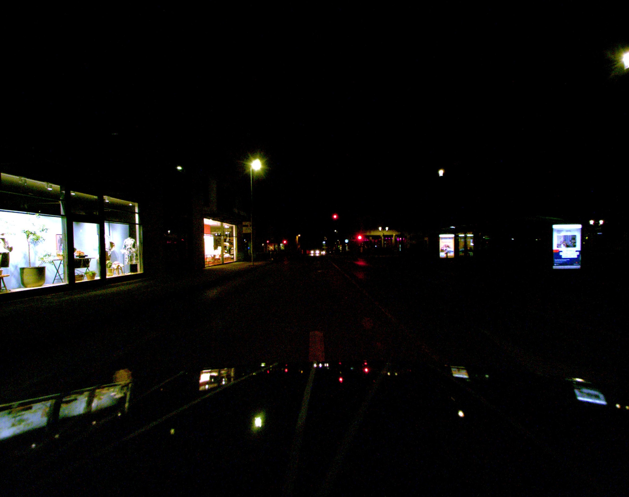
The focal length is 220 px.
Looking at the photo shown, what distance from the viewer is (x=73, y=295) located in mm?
7307

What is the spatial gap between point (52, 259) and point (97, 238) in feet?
4.34

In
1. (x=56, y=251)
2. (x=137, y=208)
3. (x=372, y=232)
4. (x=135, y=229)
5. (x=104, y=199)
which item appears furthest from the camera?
(x=372, y=232)

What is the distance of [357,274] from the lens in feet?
41.7

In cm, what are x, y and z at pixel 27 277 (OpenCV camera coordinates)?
(-852, 77, 653)

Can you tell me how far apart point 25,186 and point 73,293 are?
3.54 metres

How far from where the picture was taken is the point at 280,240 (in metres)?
53.1

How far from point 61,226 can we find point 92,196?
1528 millimetres

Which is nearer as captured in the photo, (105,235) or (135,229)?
(105,235)

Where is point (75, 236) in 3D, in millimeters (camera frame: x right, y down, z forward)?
(-8981, -552, 8258)

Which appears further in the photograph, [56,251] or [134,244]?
[134,244]

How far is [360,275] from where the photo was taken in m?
12.3

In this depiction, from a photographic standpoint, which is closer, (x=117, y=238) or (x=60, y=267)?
(x=60, y=267)

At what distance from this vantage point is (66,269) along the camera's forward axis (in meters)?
7.23

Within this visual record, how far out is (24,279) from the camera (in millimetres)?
6519

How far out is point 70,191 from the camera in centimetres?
741

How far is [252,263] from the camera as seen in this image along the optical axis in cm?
2094

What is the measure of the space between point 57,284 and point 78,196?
3460 mm

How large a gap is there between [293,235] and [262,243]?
8990mm

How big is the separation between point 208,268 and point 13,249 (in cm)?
942

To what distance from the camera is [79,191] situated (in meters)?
7.68

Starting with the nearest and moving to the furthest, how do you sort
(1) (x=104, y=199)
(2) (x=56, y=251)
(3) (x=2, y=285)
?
(3) (x=2, y=285)
(2) (x=56, y=251)
(1) (x=104, y=199)

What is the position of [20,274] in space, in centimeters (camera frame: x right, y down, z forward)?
(-868, 69, 650)
